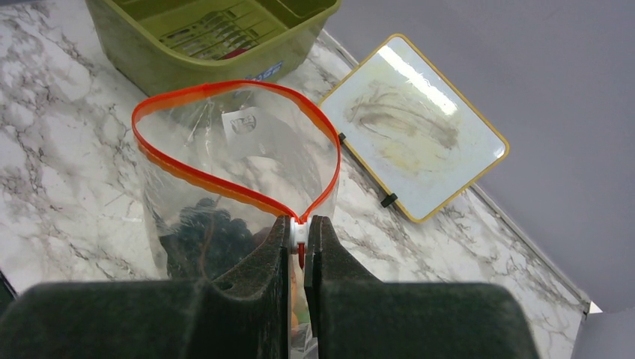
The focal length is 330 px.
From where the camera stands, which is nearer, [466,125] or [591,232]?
[466,125]

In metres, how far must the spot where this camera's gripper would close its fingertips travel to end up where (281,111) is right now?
0.109

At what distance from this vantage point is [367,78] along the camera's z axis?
1.981ft

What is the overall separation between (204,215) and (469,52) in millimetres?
612

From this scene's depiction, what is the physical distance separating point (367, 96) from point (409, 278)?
1.103ft

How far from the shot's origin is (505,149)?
1.802 feet

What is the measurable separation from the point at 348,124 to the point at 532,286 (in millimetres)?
496

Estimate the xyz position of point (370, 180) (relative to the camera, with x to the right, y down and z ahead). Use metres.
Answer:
(0.097, -0.002, 0.628)

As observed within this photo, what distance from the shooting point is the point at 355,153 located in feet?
1.996

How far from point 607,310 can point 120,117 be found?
1018 millimetres

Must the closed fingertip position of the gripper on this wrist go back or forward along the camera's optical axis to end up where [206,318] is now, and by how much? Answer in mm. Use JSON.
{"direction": "back", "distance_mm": 114}

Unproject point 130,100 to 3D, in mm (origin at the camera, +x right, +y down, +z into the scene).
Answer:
(-309, -133, 526)

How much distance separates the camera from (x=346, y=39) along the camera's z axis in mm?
783

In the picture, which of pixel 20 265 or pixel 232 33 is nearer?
pixel 20 265

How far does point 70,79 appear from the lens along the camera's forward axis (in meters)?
0.505

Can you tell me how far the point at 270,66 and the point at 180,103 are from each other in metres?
0.347

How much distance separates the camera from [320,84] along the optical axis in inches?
27.73

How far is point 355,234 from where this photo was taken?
56.0 cm

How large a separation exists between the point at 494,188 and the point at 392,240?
0.311 m

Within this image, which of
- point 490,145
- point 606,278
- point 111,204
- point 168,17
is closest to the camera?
point 111,204

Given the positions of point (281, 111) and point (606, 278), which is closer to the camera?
point (281, 111)

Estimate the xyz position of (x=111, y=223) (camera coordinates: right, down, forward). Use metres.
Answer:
(-0.280, 0.056, 0.432)

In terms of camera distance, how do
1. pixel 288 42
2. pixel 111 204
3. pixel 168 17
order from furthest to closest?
1. pixel 168 17
2. pixel 288 42
3. pixel 111 204

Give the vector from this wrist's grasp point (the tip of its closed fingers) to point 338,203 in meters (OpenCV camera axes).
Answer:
(0.041, 0.021, 0.427)

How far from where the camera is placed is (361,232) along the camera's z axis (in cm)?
56.5

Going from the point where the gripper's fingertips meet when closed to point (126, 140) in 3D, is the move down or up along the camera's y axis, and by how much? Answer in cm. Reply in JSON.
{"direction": "up", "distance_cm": 8.2}

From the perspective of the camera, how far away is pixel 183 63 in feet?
1.304
